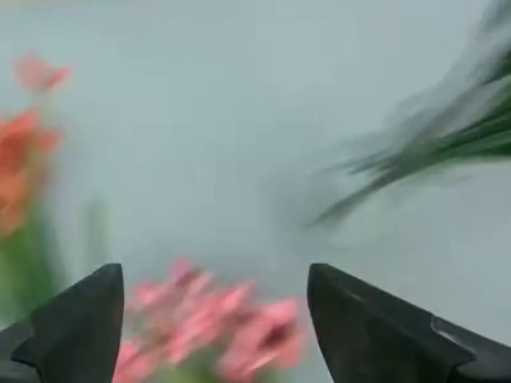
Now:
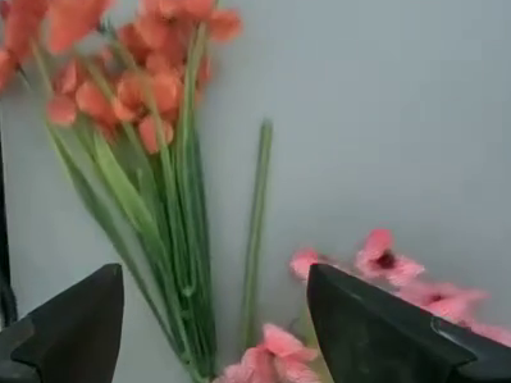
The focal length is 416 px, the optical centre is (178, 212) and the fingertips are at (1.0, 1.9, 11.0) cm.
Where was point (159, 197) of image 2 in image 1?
[20, 266]
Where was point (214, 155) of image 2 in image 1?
[60, 229]
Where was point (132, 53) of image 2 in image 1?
out of view
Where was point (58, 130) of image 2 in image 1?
out of view
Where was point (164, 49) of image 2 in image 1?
[7, 163]
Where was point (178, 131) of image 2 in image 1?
[27, 216]
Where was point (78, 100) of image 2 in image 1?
out of view
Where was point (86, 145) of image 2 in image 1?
out of view
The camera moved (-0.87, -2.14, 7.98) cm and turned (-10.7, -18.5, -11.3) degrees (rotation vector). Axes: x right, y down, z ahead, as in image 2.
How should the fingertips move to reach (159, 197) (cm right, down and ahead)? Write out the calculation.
Same point in image 1: (20, 266)
Lens distortion: small
Corrected for the turn = (20, 266) rotated by (10.7, 18.5, 11.3) degrees = (162, 170)
Disparity in y = 170 − 197 = -27 px
Pixels from centre = 170 − 212 = -42 px
Depth = (focal length × move down − pixels from centre × move ahead) / disparity = (416 × (-2.14) − (-42) × 7.98) / (-27) = (-890.24 − (-335.16)) / (-27) = -555.08 / (-27) = 20.6 cm
Right of the camera = (x − centre x) × depth / focal length = (159 − 178) × 20.6 / 416 = -0.9 cm
Down from the camera = (y − centre y) × depth / focal length = (197 − 212) × 20.6 / 416 = -0.7 cm
Offset = (right, down, depth) − fingertips = (-0.9, -0.7, 20.6) − (1.0, 1.9, 11.0) = (-1.9, -2.6, 9.6) cm
Would the fingertips close on that exact spot? no
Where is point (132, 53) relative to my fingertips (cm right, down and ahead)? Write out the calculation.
Same point in image 1: out of view, so can't triangulate
Depth by eye ≈ 20.2 cm
Right of the camera = (x − centre x) × depth / focal length = (132 − 178) × 20.2 / 416 = -2.2 cm
Down from the camera = (y − centre y) × depth / focal length = (53 − 212) × 20.2 / 416 = -7.7 cm
Offset = (right, down, depth) − fingertips = (-2.2, -7.7, 20.2) − (1.0, 1.9, 11.0) = (-3.2, -9.6, 9.2) cm
Would the fingertips close on that exact spot? no
